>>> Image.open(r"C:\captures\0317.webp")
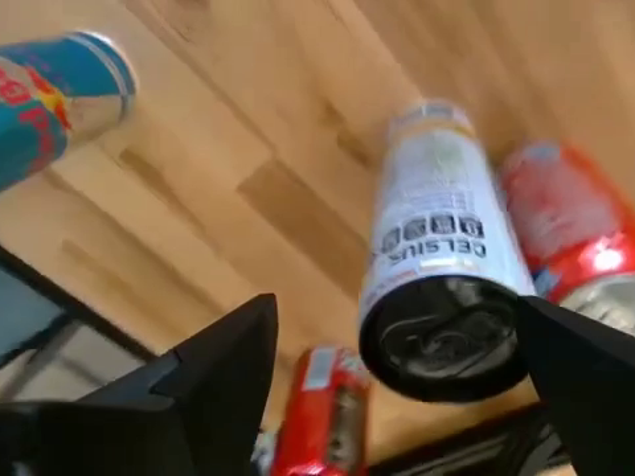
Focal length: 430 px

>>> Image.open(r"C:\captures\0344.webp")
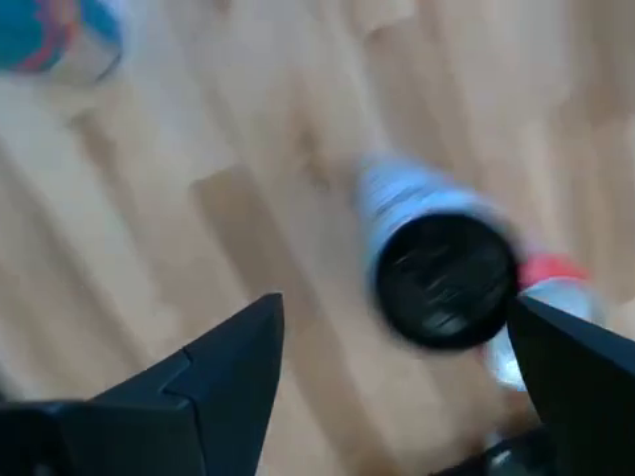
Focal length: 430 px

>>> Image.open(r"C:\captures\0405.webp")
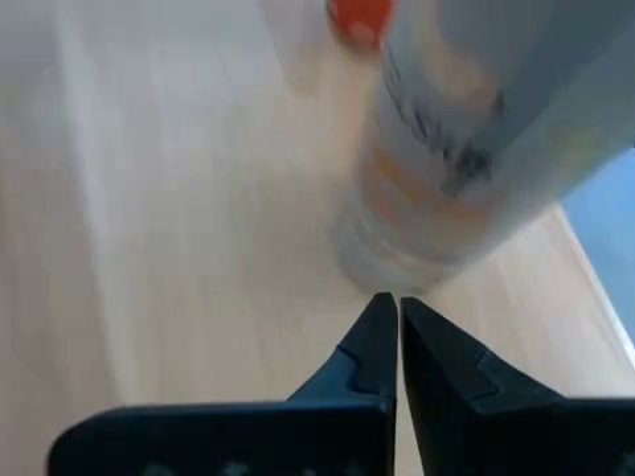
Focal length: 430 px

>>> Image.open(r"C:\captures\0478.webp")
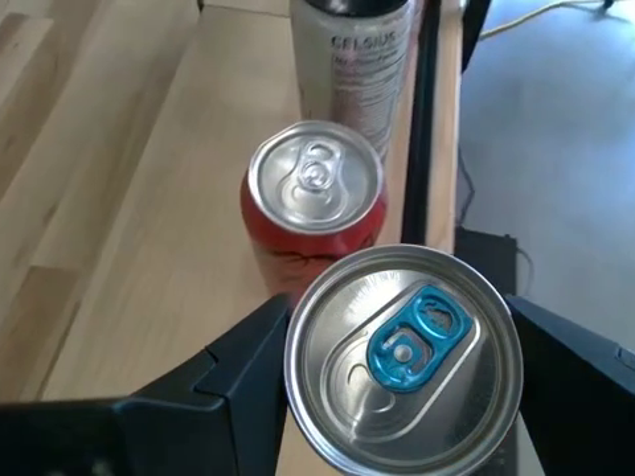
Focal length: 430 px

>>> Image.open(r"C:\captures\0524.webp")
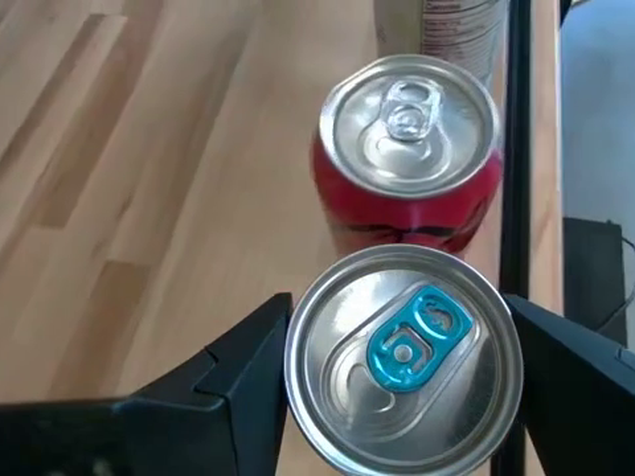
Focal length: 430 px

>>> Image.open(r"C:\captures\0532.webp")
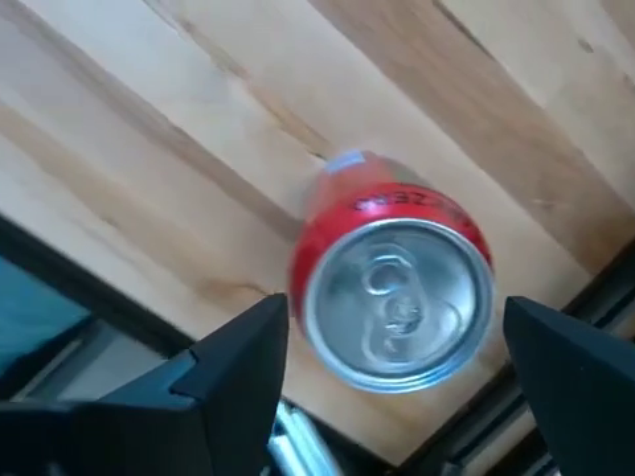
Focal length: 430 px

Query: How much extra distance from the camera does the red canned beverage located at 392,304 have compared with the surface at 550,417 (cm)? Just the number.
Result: 3.9
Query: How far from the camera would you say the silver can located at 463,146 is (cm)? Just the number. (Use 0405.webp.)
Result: 9.4
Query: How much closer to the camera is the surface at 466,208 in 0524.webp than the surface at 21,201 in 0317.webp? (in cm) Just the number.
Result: 20.0
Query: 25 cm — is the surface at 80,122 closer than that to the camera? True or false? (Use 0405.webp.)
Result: true
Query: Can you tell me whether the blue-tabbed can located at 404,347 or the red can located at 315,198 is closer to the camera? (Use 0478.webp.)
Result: blue-tabbed can
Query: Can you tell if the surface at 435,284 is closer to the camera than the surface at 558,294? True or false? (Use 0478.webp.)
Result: true
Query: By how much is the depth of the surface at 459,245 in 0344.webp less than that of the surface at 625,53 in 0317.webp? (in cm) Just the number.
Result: 6.8
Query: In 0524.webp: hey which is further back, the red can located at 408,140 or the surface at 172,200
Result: surface at 172,200
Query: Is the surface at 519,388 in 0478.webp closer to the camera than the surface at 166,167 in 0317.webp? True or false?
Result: true
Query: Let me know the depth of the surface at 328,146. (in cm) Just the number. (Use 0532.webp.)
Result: 22.7
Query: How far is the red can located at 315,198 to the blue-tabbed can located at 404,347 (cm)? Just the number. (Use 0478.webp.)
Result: 9.6
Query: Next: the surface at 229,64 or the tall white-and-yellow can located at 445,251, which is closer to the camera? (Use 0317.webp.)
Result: tall white-and-yellow can located at 445,251
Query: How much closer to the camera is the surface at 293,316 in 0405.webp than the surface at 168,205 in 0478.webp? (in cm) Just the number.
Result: 15.0
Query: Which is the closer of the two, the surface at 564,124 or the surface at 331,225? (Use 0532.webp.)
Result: surface at 331,225
